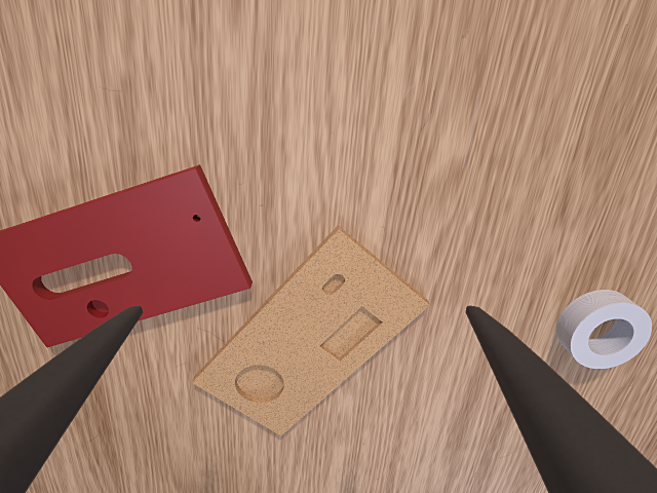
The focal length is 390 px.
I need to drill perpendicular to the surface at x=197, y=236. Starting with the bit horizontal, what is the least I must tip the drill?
90°
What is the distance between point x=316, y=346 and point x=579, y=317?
189 millimetres
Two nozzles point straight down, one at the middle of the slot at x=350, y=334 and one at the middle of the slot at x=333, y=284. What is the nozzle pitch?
44 millimetres
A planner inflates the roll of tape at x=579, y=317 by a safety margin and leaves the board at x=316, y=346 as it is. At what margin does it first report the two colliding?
103 millimetres
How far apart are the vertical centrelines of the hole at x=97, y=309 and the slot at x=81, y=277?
26 millimetres
